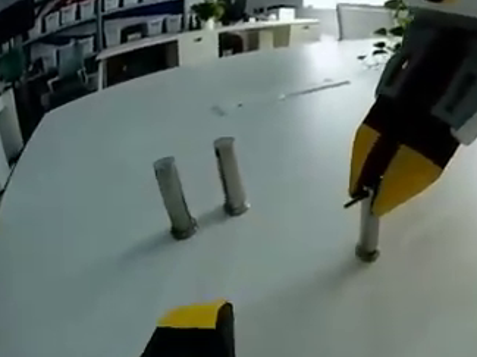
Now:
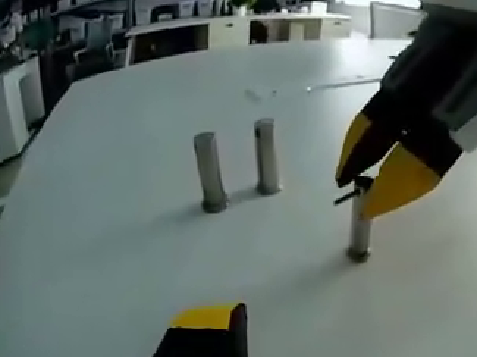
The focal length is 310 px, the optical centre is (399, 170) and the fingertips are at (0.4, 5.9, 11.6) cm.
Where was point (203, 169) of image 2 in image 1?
[166, 195]
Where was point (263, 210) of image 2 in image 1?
[233, 232]
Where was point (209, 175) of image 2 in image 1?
[172, 201]
